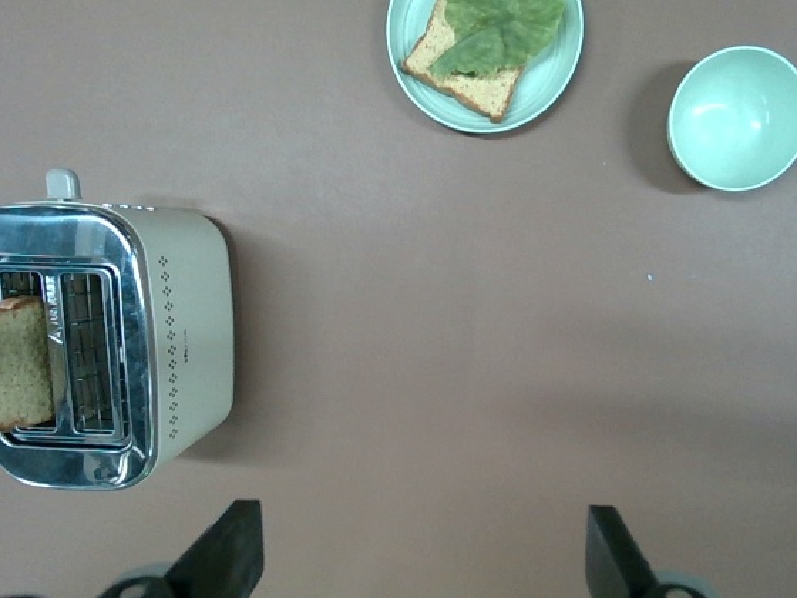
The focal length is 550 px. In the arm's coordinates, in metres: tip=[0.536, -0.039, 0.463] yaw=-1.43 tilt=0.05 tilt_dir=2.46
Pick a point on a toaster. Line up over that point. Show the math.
Toaster: at (131, 278)
Where the gripper would land: (467, 331)
Offset right in the image ≈ -0.270 m
Offset up in the image ≈ 0.071 m
Image right, in the arm's axes = (cos(yaw), sin(yaw)) = (cos(-1.43), sin(-1.43)) = (0.140, -0.990)
Image up, in the arm's axes = (-sin(yaw), cos(yaw)) = (0.990, 0.140)
Move = offset right × image right + offset up × image up = -0.270 × (0.140, -0.990) + 0.071 × (0.990, 0.140) = (0.032, 0.277) m
New position = tip + move = (0.536, -0.039) + (0.032, 0.277) = (0.568, 0.238) m
Length of the move = √(0.032² + 0.277²) = 0.279 m
Lined up to begin with (within 0.02 m)? 0.279 ≥ 0.02, so no
